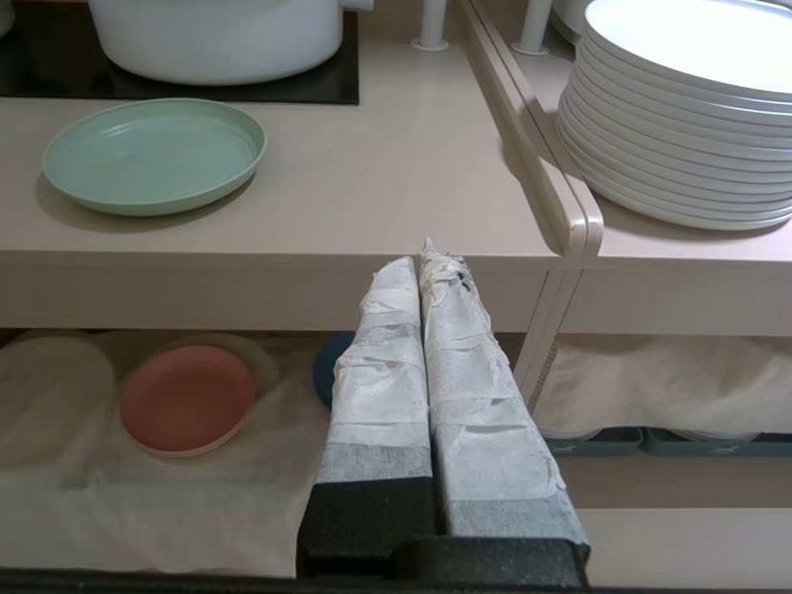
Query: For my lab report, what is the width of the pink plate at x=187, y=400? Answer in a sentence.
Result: I'd say 0.196m.
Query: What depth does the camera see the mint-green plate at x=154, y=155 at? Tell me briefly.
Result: Estimated at 0.503m.
